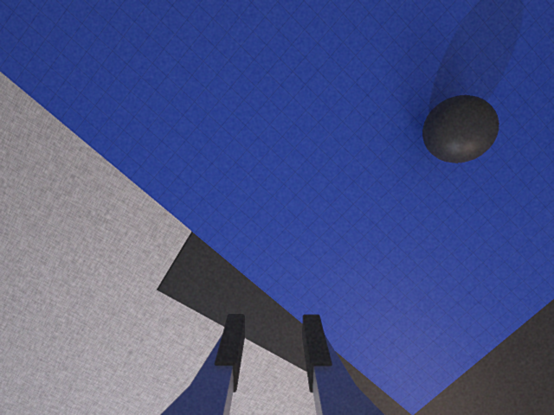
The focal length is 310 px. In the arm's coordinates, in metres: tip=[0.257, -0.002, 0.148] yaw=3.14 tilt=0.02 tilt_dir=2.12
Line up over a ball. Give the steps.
Ball: at (460, 129)
Where the gripper would land: (273, 218)
Offset right in the picture ≈ 0.146 m
Offset up in the picture ≈ 0.087 m
Picture right, in the arm's axes = (cos(yaw), sin(yaw)) = (cos(3.14), sin(3.14)) = (-1.000, 0.002)
Picture up, in the arm's axes = (-sin(yaw), cos(yaw)) = (-0.002, -1.000)
Move = offset right × picture right + offset up × picture up = 0.146 × (-1.000, 0.002) + 0.087 × (-0.002, -1.000) = (-0.146, -0.087) m
Target = tip + move = (0.257, -0.002) + (-0.146, -0.087) = (0.111, -0.089) m
Length of the move = √((-0.146)² + (-0.087)²) = 0.170 m
Lined up before the move (within 0.02 m)? 0.170 ≥ 0.02, so no
